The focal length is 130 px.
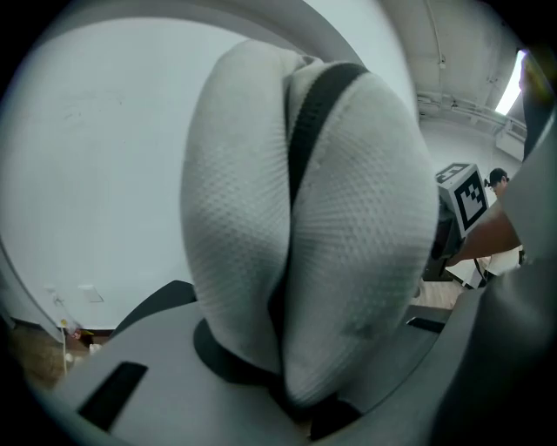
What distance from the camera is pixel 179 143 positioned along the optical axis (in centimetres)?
26.4

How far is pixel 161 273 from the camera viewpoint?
0.315 metres

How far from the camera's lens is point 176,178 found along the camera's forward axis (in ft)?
0.959

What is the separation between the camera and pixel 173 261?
32.8 centimetres

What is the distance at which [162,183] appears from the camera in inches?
10.84
